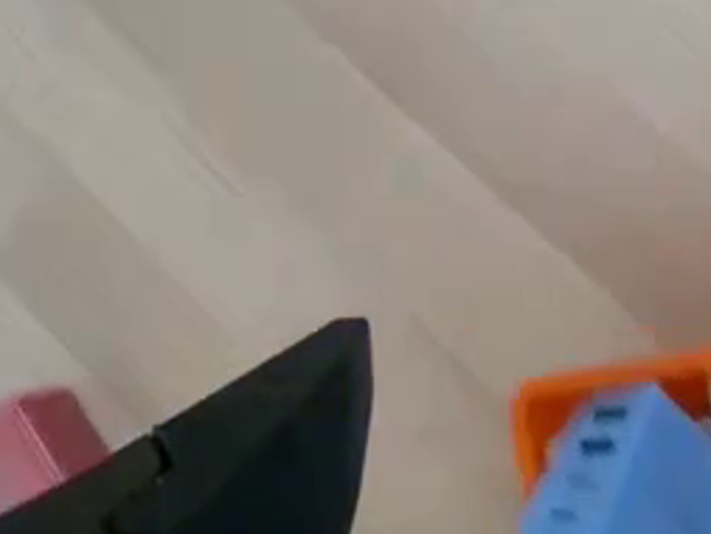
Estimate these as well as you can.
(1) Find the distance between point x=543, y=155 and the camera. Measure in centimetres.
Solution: 27.8 centimetres, roughly.
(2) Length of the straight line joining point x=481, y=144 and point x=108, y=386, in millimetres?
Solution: Approximately 154 millimetres.
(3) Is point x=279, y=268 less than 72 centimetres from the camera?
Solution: yes
